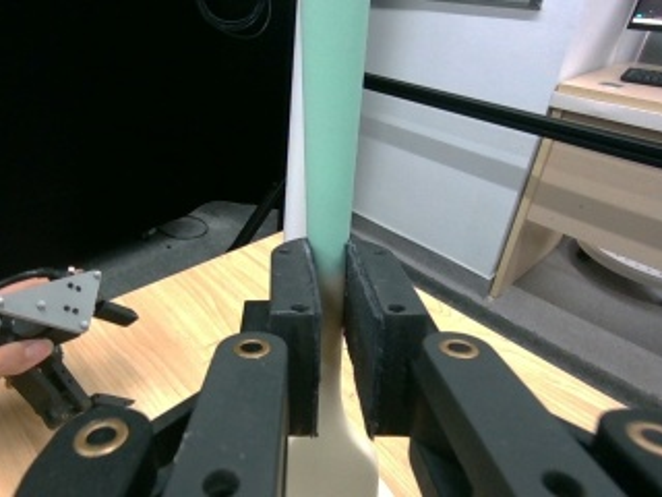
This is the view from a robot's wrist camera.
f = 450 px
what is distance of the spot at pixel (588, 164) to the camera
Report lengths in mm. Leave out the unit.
1314
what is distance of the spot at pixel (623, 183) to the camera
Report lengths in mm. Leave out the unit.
1271
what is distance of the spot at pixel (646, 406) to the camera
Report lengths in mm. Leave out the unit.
1290
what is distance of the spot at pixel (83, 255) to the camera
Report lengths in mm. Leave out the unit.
1545
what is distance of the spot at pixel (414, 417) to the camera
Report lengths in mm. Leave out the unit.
80
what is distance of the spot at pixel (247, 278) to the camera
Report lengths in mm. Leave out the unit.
628
